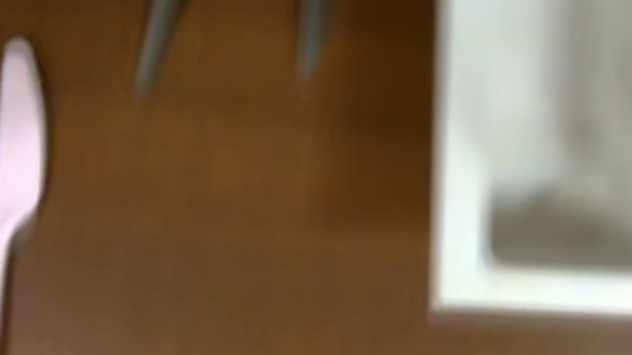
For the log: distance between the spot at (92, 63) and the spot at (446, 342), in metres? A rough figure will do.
0.20 metres.

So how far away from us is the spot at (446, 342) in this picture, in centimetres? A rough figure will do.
26 centimetres.

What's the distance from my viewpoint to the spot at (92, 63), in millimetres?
290 millimetres.

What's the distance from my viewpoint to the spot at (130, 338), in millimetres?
267 millimetres.

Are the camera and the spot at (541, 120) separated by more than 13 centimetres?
Yep.

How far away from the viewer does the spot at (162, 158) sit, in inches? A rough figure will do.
11 inches.

